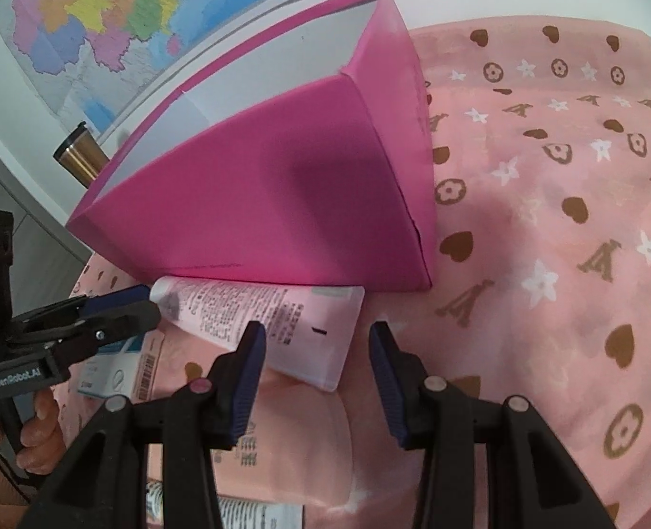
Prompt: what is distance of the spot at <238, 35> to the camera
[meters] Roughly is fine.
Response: From where the picture was taken, the spot at <238, 35> is about 0.27 meters away.

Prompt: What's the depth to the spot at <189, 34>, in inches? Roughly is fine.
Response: The spot at <189, 34> is at a depth of 11 inches.

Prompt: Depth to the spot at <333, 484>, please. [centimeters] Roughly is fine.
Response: The spot at <333, 484> has a depth from the camera of 9 centimeters.

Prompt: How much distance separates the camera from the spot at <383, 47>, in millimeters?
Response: Relative to the camera, the spot at <383, 47> sits at a depth of 83 millimeters.

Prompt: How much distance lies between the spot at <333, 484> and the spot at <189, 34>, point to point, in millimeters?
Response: In the real scene, the spot at <333, 484> and the spot at <189, 34> are separated by 465 millimeters, point to point.

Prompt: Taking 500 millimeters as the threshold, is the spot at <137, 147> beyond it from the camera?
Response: No

